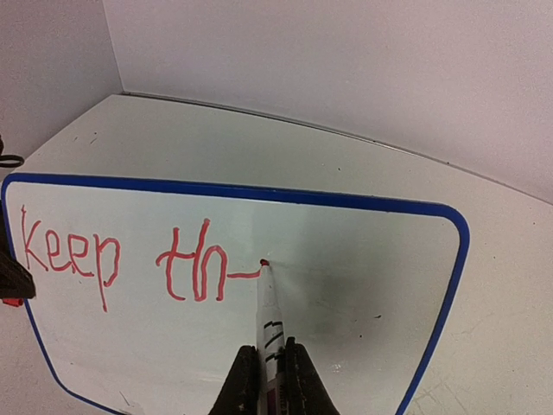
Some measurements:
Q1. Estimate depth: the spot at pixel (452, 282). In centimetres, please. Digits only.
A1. 13.3

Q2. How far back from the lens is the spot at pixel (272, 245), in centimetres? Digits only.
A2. 13.9

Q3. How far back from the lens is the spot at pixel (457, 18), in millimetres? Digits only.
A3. 323

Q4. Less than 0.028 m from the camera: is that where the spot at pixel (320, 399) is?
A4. Nope

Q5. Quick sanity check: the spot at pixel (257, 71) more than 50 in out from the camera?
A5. Nope

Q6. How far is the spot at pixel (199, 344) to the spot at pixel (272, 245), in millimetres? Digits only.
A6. 81

